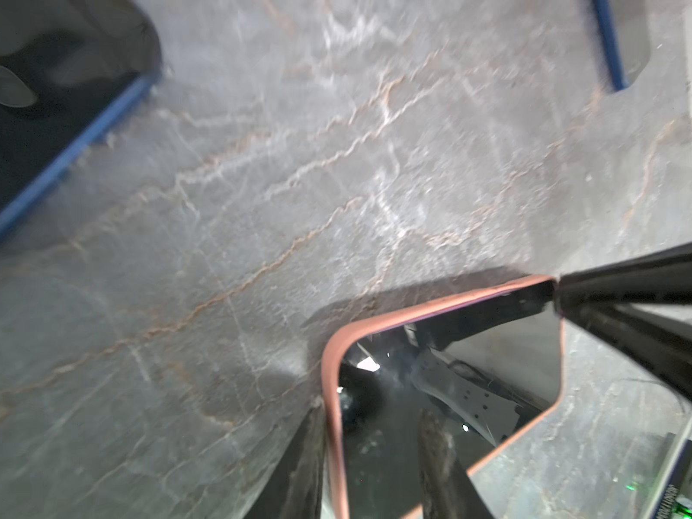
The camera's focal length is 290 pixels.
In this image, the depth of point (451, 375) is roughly 0.127m.
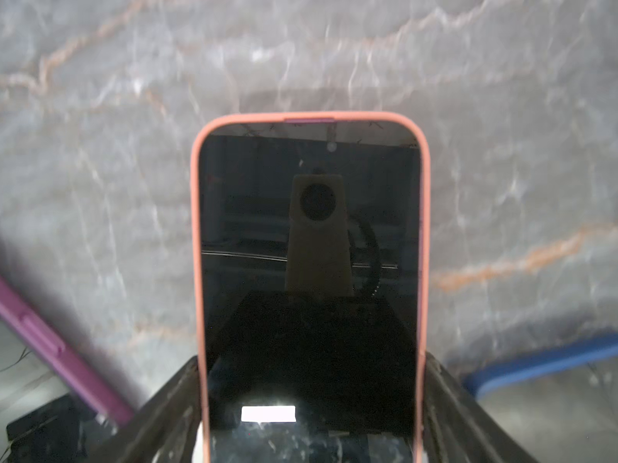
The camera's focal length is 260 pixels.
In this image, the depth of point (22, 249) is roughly 0.094m.
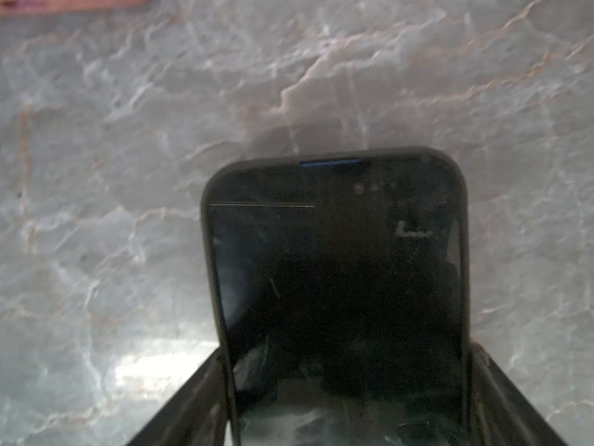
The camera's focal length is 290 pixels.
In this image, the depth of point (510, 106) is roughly 0.077m.
